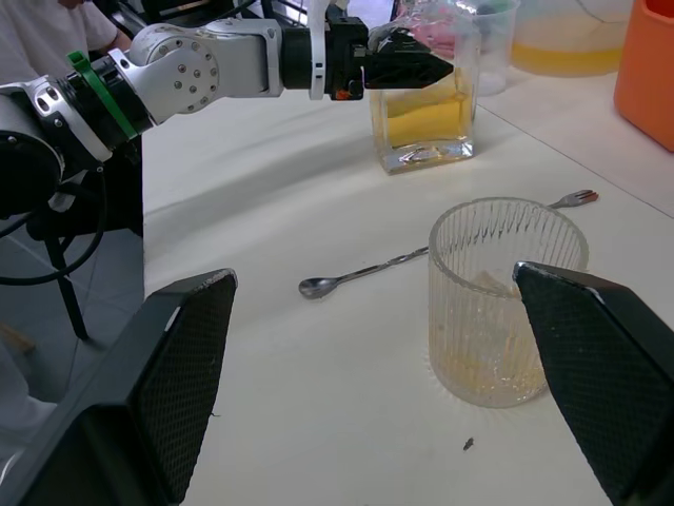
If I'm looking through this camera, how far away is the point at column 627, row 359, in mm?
65 mm
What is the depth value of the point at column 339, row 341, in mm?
269 mm
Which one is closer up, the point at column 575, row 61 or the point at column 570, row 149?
The point at column 570, row 149
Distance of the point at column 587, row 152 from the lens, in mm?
386 mm
